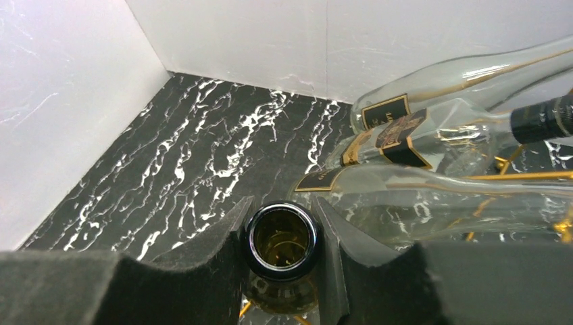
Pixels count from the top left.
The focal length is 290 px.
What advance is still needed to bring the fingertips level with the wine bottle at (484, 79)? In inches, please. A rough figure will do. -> 7 in
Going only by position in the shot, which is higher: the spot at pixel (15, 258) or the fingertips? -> the fingertips
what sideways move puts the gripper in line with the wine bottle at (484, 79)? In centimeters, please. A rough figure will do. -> right by 21 cm
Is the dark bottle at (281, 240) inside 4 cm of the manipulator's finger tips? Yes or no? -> yes
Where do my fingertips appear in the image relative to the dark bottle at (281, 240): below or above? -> above
